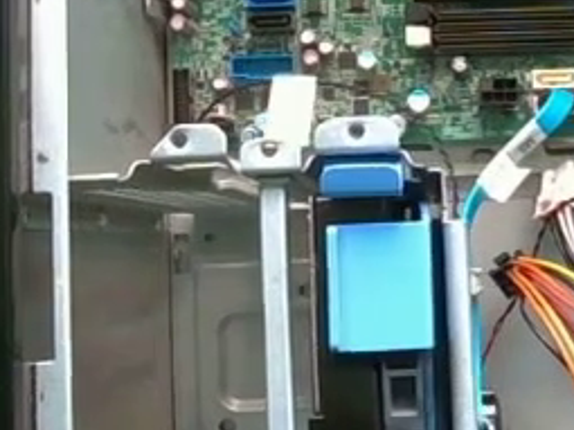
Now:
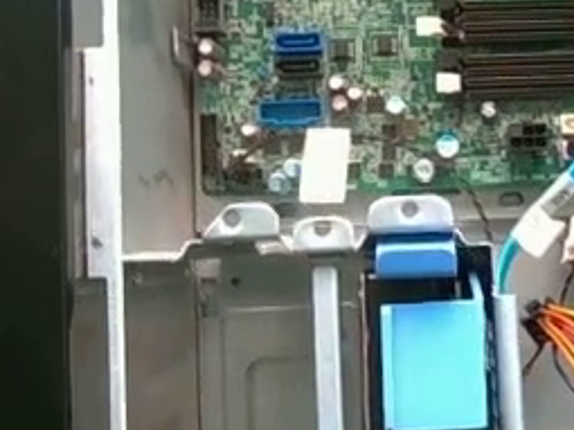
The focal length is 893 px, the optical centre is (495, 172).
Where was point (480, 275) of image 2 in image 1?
[431, 202]
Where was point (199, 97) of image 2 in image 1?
[172, 53]
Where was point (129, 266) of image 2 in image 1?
[77, 189]
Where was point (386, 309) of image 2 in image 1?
[332, 229]
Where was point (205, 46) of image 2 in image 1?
[178, 1]
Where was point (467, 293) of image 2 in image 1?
[415, 216]
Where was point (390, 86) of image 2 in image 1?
[362, 42]
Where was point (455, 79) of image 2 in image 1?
[425, 33]
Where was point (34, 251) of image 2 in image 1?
out of view
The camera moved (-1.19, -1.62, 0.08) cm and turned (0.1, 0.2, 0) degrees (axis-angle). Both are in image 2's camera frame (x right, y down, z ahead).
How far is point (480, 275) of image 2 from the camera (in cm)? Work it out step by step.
In image 1: (431, 202)
Lens distortion: small
Corrected for the turn = (431, 202) rotated by (-0.1, -0.2, 0) degrees = (428, 204)
Parallax in y = 204 - 275 = -71 px
Pixels from centre = 204 - 172 = 32 px
Depth = (focal length * move down - pixels from centre * move ahead) / parallax = (893 * (-1.62) - 32 * 0.08) / (-71) = (-1446.66 - 2.56) / (-71) = -1449.22 / (-71) = 20.4 cm
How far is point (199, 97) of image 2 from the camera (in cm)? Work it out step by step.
In image 1: (172, 53)
Lens distortion: small
Corrected for the turn = (172, 53) rotated by (-0.1, -0.2, 0) degrees = (169, 54)
Parallax in y = 54 - 97 = -43 px
Pixels from centre = 54 - 172 = -118 px
Depth = (focal length * move down - pixels from centre * move ahead) / parallax = (893 * (-1.62) - (-118) * 0.08) / (-43) = (-1446.66 - (-9.44)) / (-43) = -1437.22 / (-43) = 33.4 cm
